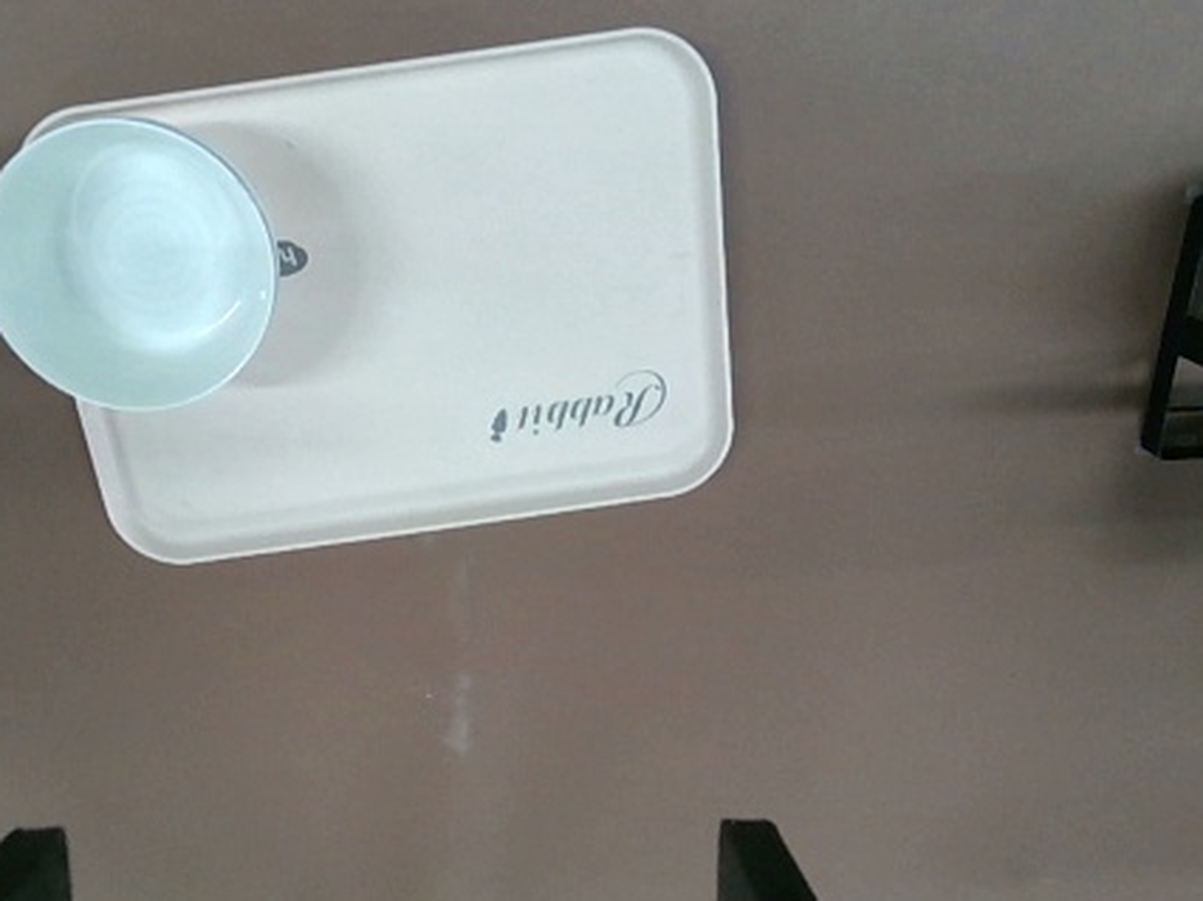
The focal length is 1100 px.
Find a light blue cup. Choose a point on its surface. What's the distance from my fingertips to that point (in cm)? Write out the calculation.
Where the fingertips would meet: pixel (400, 844), depth ≈ 16.4 cm
Light blue cup: pixel (125, 247), depth ≈ 47.6 cm
Forward = object depth − fingertip depth = 47.6 − 16.4 = 31.2 cm
Right of the fingertips ≈ -13.9 cm
Down from the fingertips ≈ -14.2 cm
Total distance = √(forward² + right² + down²) = √(31.2² + (-13.9)² + (-14.2)²) = 37.0 cm
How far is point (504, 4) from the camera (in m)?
0.47
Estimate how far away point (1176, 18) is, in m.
0.48
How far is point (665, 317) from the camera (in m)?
0.52
